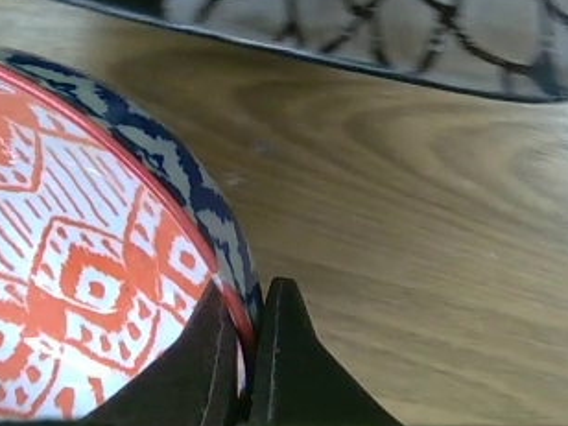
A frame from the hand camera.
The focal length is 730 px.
In camera coordinates, the surface at [34, 272] has a depth of 17cm.
Comparing the surface at [312, 189] and the surface at [47, 214], the smaller distance from the camera belongs to the surface at [47, 214].
Along the camera's viewing axis, the surface at [497, 166] is 18cm out.
The estimated depth of the surface at [526, 288] from the camera is 19cm.
The surface at [63, 198] appears at a camera distance of 16cm.
